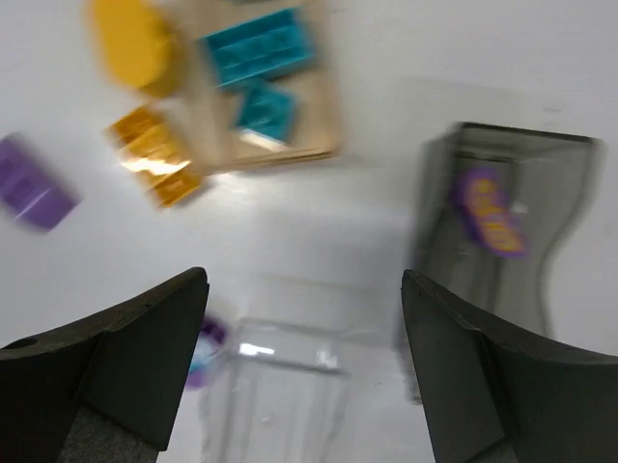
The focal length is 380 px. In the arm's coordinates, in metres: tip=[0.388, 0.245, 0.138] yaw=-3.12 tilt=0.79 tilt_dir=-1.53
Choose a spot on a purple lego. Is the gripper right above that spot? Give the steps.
Purple lego: pixel (37, 202)
Spot straight below the gripper: (314, 241)
Offset right in the picture ≈ -0.180 m
Offset up in the picture ≈ 0.027 m
Picture right, in the arm's axes = (cos(yaw), sin(yaw)) = (cos(-3.12), sin(-3.12)) = (-1.000, -0.022)
Picture up, in the arm's axes = (-sin(yaw), cos(yaw)) = (0.022, -1.000)
Move = offset right × picture right + offset up × picture up = -0.180 × (-1.000, -0.022) + 0.027 × (0.022, -1.000) = (0.181, -0.023) m
New position = tip + move = (0.388, 0.245) + (0.181, -0.023) = (0.569, 0.222) m
Length of the move = √(0.181² + (-0.023)²) = 0.182 m
Lined up (within 0.02 m)? 0.182 ≥ 0.02, so no
